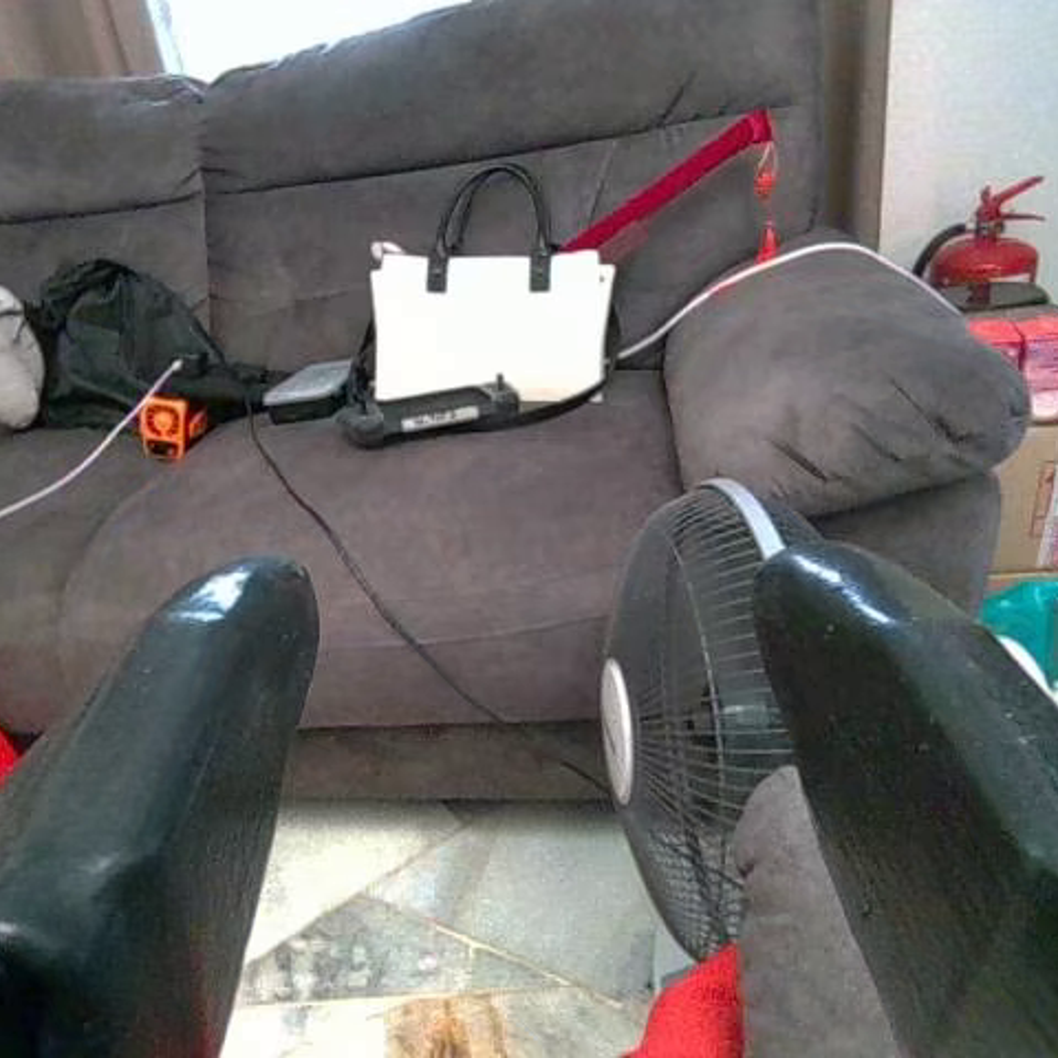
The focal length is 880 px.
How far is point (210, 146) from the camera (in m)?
1.281
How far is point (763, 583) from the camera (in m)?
0.101
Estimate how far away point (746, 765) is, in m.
0.484
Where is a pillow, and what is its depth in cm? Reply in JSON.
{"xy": [827, 386], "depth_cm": 72.4}
